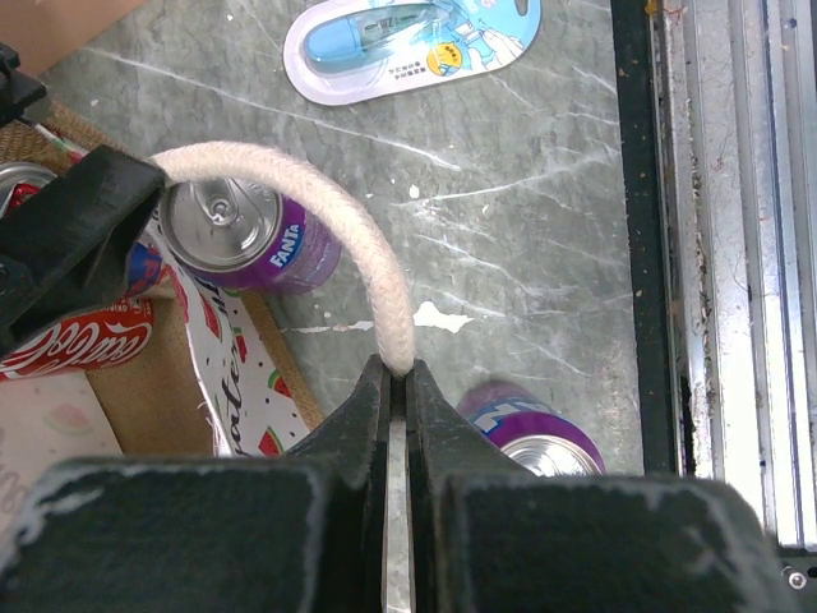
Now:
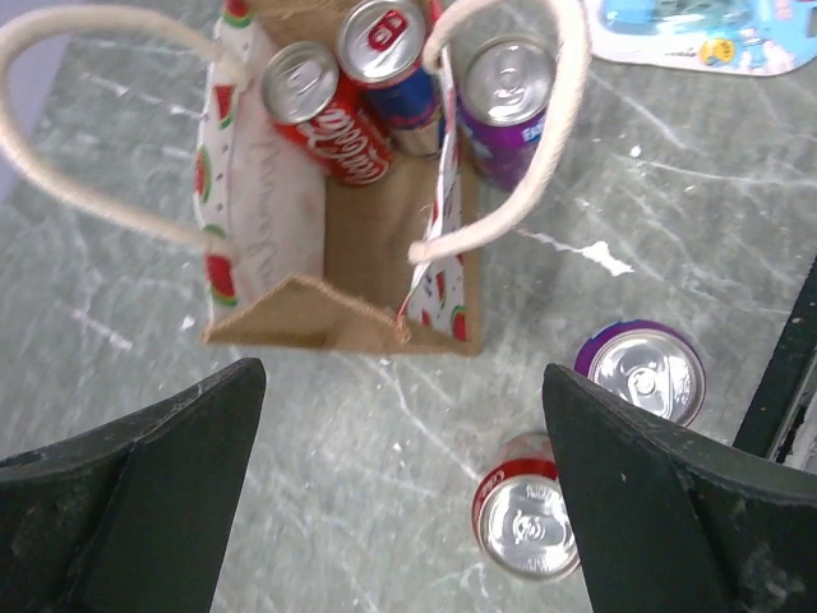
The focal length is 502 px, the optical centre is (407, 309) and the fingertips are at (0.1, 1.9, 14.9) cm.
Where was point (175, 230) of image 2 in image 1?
out of view
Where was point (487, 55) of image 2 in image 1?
[178, 195]
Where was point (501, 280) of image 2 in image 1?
[341, 391]
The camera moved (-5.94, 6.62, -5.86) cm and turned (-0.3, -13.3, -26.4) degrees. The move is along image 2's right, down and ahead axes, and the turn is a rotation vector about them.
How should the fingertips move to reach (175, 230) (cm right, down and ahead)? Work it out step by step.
In image 1: out of view, so can't triangulate
Estimated depth: about 25.6 cm
Right of the camera = (x - centre x) * depth / focal length = (175 - 407) * 25.6 / 502 = -11.8 cm
Down from the camera = (y - centre y) * depth / focal length = (230 - 309) * 25.6 / 502 = -4.0 cm
From the fingertips = (right, down, depth) - fingertips = (-11.8, -4.0, 25.6) - (0.1, 1.9, 14.9) = (-11.9, -5.9, 10.7) cm
Would the fingertips close on that exact spot? no
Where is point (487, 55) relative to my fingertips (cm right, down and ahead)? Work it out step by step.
In image 1: (178, 195)
Lens distortion: small
Corrected for the turn = (178, 195) rotated by (0.3, 13.3, 26.4) degrees = (372, 140)
Disparity in x = 372 - 487 = -115 px
Pixels from centre = 372 - 407 = -35 px
Depth = (focal length * move right - pixels from centre * move ahead) / disparity = (502 * (-5.94) - (-35) * (-5.86)) / (-115) = (-2981.88 - 205.1) / (-115) = -3186.98 / (-115) = 27.7 cm
Right of the camera: about 4.4 cm
Down from the camera: about -14.2 cm
From the fingertips = (right, down, depth) - fingertips = (4.4, -14.2, 27.7) - (0.1, 1.9, 14.9) = (4.3, -16.1, 12.8) cm
Would the fingertips close on that exact spot? no
